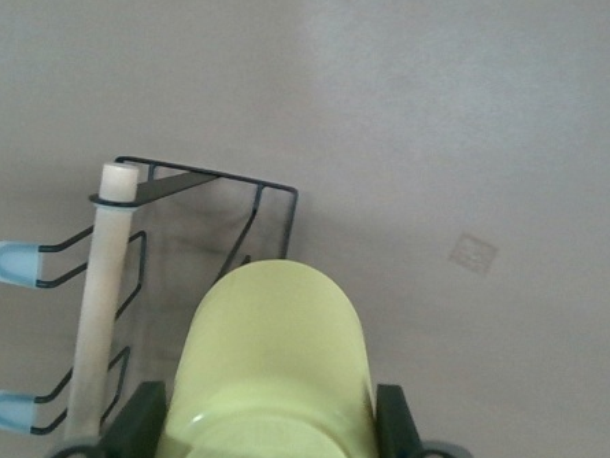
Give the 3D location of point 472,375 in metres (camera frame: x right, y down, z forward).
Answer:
(0.124, 0.108, 0.394)

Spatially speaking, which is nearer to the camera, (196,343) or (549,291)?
(196,343)

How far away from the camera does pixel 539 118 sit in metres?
0.363

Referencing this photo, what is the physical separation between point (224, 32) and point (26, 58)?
14.5cm

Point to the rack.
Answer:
[172,187]

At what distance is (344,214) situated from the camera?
0.382m

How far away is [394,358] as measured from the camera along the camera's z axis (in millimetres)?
396

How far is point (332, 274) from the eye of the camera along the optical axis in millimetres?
389

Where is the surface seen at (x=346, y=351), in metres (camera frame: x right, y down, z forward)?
(0.012, 0.035, 0.152)

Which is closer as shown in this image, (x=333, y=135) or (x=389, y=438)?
(x=389, y=438)

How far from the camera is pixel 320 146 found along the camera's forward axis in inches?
14.77

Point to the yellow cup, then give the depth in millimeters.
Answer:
[267, 414], 121 millimeters

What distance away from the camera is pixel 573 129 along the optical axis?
36.3cm

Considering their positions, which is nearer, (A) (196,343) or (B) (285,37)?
(A) (196,343)

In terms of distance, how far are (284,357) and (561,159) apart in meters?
0.306

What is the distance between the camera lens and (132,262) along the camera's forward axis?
0.397 meters

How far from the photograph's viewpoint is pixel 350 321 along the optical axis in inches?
6.99

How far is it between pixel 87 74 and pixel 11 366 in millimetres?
233

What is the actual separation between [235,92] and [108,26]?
101 millimetres
